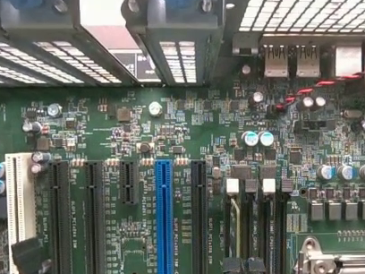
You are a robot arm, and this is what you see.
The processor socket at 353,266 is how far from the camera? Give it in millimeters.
201 mm
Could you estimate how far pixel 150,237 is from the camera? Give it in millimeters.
212 mm
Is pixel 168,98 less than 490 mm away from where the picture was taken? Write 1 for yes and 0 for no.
1
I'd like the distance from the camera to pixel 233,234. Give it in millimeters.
207 mm
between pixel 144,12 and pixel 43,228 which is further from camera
Pixel 43,228
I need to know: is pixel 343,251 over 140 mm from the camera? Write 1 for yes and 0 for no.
1
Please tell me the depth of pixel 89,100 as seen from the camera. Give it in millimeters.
214 mm
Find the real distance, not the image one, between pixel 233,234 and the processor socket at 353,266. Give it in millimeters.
77 mm
